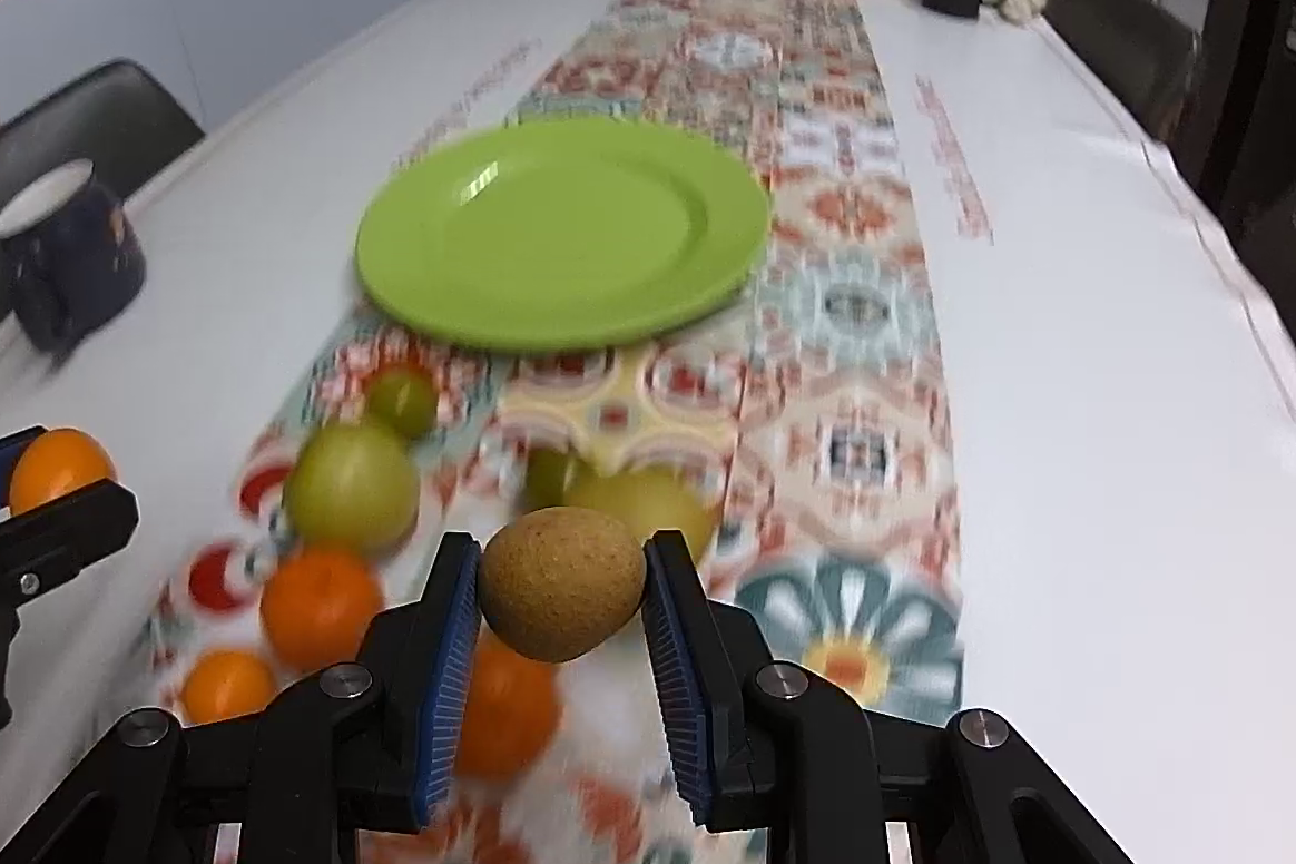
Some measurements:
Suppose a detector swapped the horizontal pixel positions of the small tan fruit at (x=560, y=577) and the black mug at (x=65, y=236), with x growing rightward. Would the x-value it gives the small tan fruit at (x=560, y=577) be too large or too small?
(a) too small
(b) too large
a
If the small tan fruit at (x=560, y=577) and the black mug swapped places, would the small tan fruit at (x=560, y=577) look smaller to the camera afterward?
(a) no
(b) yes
b
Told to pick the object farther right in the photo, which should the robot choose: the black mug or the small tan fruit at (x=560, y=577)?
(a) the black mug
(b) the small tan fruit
b
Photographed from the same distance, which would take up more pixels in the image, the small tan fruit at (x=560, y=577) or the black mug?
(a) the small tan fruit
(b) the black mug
b
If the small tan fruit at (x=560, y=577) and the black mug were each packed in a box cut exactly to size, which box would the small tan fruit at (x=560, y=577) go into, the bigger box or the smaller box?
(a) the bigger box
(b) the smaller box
b
